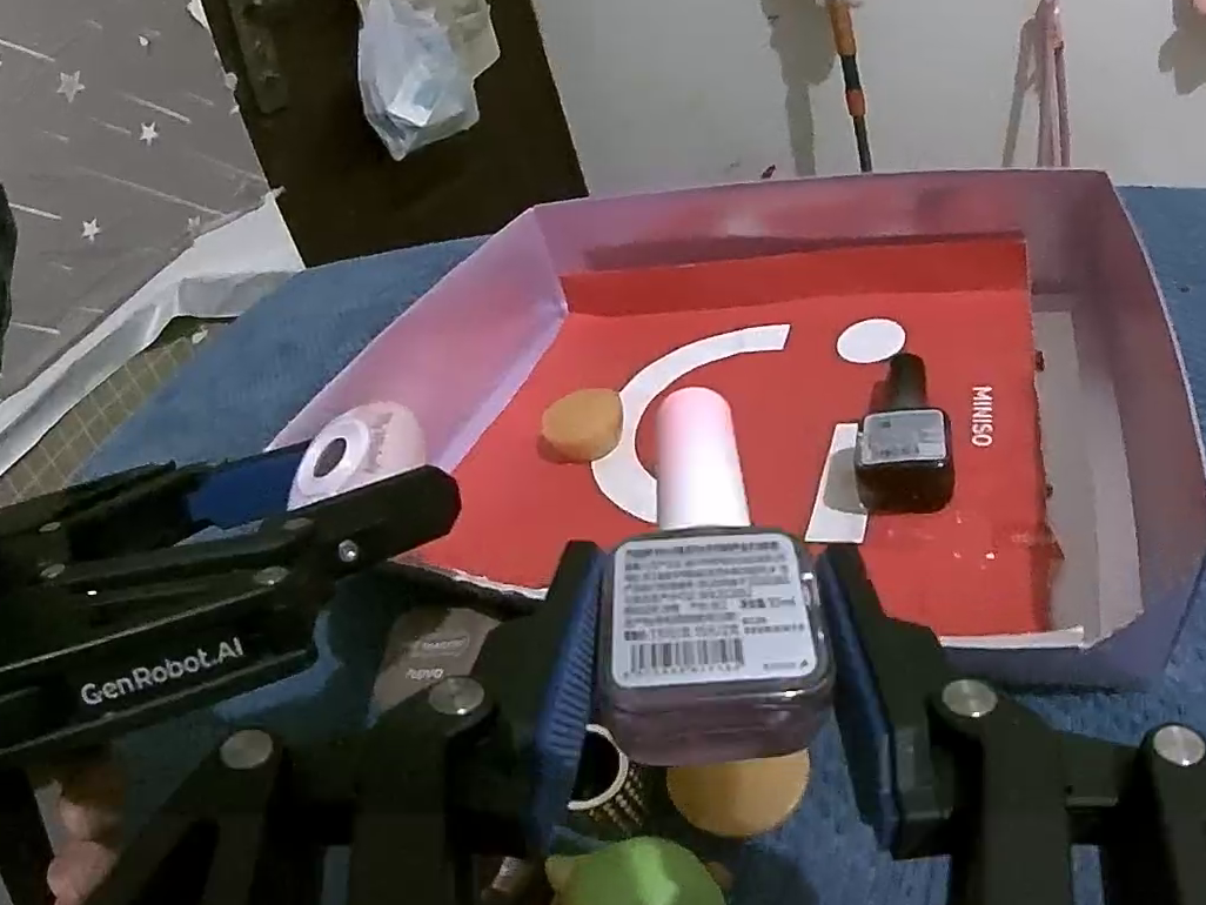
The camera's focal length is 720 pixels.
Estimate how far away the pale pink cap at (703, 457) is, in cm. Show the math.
True size ~ 1.6 cm
Opposite edges: (656, 459), (738, 456)
Size in pixels = sqrt((738 - 656)**2 + (459 - 456)**2) = 82 px
Depth = focal length * true size / size in pixels = 720 * 1.6 / 82 = 14.0 cm
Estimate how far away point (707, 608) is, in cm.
10.3
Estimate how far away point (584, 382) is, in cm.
36.4
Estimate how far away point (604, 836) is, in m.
0.168
